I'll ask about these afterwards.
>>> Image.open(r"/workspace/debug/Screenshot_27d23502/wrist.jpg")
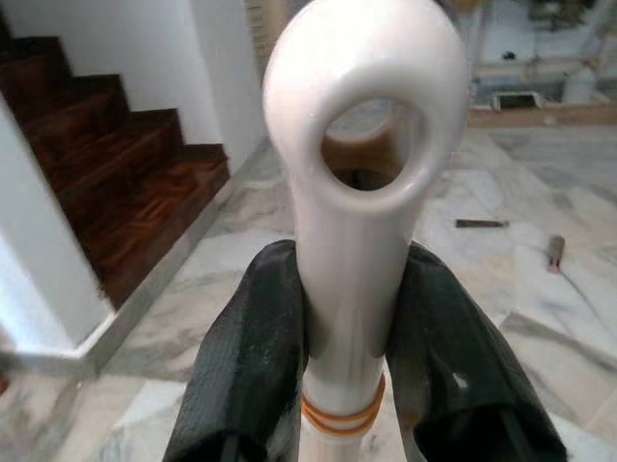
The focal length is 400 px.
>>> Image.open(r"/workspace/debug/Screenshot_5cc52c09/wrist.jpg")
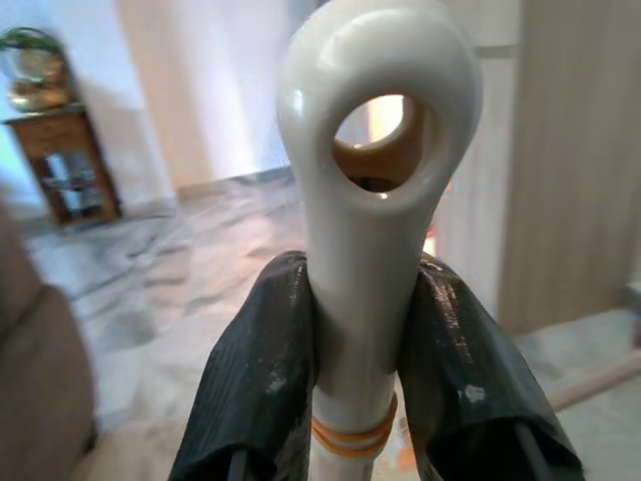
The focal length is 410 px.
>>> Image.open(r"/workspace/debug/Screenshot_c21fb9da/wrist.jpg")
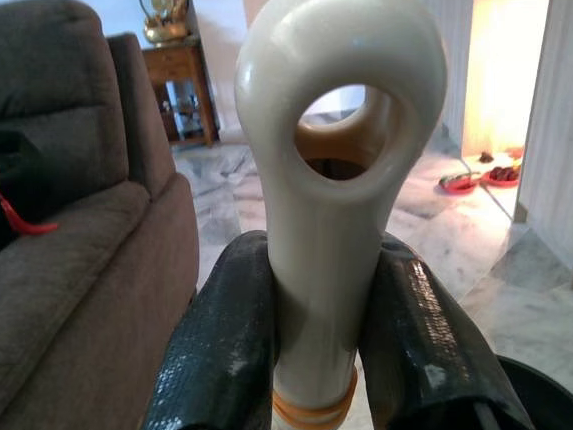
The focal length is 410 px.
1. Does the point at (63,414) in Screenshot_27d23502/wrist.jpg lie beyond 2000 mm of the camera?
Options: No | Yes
No
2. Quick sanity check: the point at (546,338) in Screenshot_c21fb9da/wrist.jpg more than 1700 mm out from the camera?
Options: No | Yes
No
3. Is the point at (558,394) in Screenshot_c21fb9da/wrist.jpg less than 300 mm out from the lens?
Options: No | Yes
No
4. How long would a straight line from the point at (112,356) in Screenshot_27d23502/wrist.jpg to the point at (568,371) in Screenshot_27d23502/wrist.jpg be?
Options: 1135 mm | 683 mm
1135 mm
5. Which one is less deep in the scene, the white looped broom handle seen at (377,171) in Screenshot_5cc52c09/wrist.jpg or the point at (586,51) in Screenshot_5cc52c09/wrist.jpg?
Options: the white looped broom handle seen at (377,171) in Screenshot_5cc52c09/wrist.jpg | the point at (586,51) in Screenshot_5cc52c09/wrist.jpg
the white looped broom handle seen at (377,171) in Screenshot_5cc52c09/wrist.jpg
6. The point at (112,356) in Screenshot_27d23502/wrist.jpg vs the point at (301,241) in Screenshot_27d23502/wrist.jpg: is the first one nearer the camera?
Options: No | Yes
No
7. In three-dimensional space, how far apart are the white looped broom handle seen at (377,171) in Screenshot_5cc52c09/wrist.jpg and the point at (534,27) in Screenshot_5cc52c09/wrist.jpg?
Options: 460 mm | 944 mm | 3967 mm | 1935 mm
944 mm
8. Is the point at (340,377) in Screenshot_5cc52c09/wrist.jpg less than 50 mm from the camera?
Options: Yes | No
No
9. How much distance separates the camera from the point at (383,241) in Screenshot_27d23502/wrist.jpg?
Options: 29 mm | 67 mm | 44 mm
67 mm
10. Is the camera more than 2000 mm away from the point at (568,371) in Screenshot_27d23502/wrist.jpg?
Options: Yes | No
No
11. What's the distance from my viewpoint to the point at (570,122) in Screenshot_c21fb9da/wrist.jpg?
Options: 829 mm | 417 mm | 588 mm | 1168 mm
1168 mm
